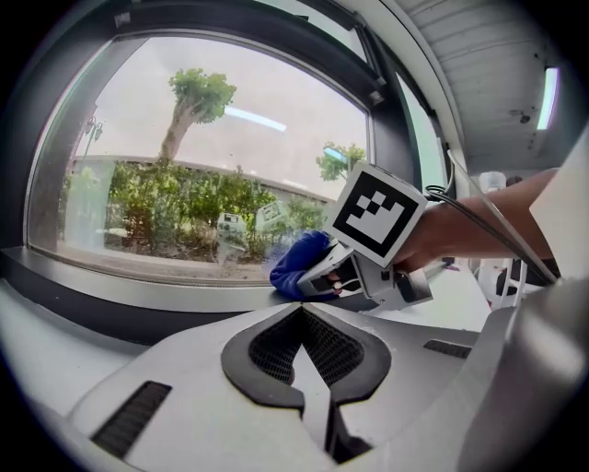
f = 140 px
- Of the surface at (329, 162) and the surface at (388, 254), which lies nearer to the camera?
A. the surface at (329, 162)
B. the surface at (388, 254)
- B
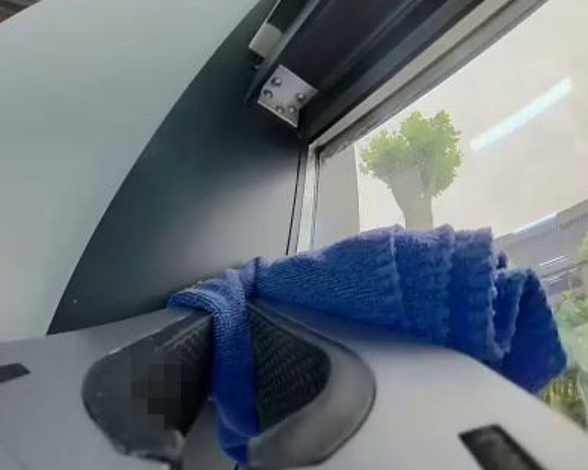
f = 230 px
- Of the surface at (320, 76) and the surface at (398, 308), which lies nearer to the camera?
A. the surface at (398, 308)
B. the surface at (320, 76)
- A
